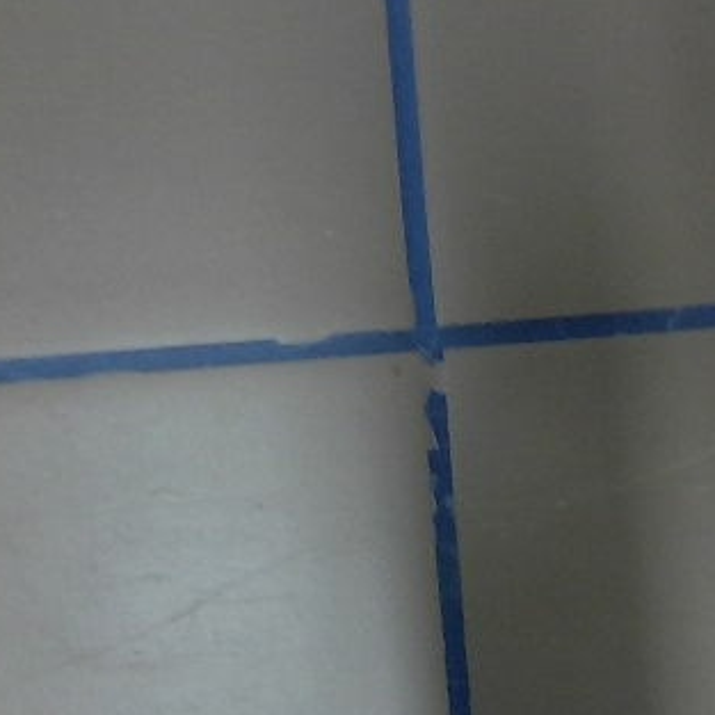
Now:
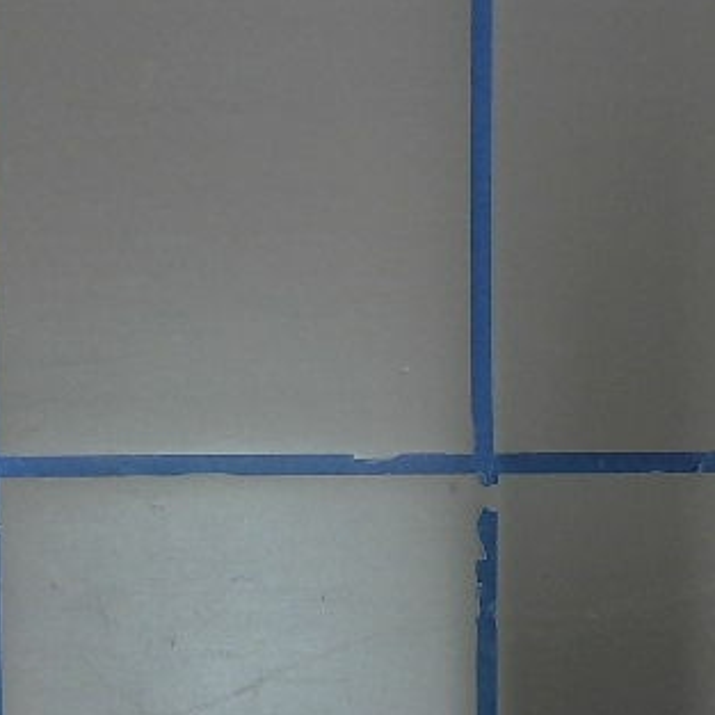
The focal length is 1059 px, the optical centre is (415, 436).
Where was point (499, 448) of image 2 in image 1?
[442, 320]
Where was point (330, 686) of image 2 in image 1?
[274, 603]
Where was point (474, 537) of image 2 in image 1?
[423, 424]
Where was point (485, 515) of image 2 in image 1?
[434, 397]
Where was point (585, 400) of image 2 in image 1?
[537, 260]
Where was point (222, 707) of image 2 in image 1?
[156, 635]
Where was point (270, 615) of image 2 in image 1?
[200, 529]
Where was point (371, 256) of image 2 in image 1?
[279, 109]
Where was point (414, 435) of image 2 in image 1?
[346, 313]
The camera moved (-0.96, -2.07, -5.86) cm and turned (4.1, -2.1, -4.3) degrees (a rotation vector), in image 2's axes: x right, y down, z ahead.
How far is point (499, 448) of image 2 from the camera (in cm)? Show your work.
Same point in image 1: (442, 320)
Lens distortion: small
With the camera's turn undone = (442, 320) rotated by (-4.1, 2.1, 4.3) degrees = (486, 400)
Parallax in y = 400 - 448 = -48 px
Pixels from centre = 400 - 436 = -36 px
Depth = (focal length × move down - pixels from centre × move ahead) / parallax = (1059 × (-2.07) - (-36) × (-5.86)) / (-48) = (-2192.13 - 210.96) / (-48) = -2403.09 / (-48) = 50.1 cm
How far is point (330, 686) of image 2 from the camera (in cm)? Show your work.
Same point in image 1: (274, 603)
Lens distortion: small
With the camera's turn undone = (274, 603) rotated by (-4.1, 2.1, 4.3) degrees = (297, 671)
Parallax in x = 297 - 330 = -33 px
Pixels from centre = 297 - 415 = -118 px
Depth = (focal length × move right - pixels from centre × move ahead) / parallax = (1059 × (-0.96) - (-118) × (-5.86)) / (-33) = (-1016.64 - 691.48) / (-33) = -1708.12 / (-33) = 51.8 cm
